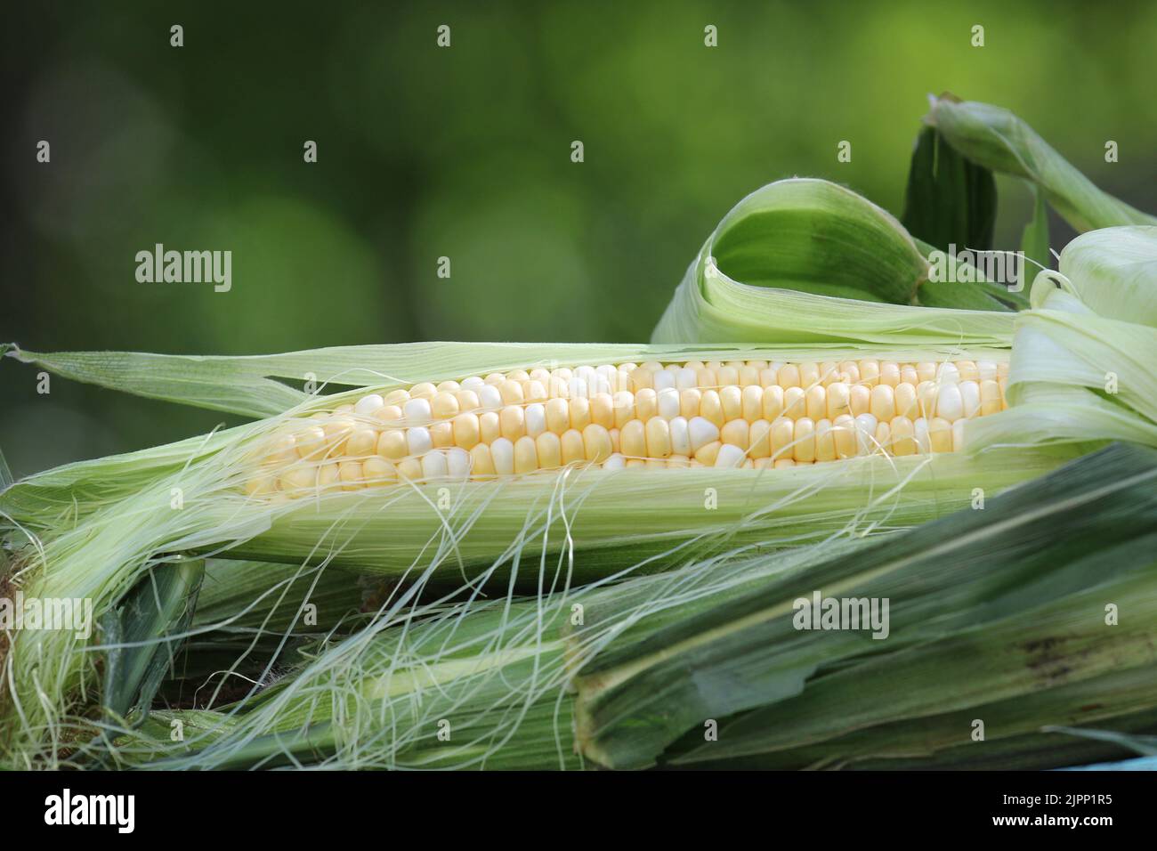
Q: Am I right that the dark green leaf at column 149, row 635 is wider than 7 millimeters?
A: Yep
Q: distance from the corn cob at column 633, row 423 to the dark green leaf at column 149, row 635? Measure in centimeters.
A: ~11.9 centimeters
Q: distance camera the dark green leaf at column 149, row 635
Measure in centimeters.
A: ~30.8 centimeters
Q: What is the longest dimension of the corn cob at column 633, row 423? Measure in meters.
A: ~0.173 meters
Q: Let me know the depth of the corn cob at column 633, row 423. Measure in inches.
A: ~12.7 inches
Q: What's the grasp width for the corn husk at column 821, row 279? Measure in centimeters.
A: ~4.1 centimeters
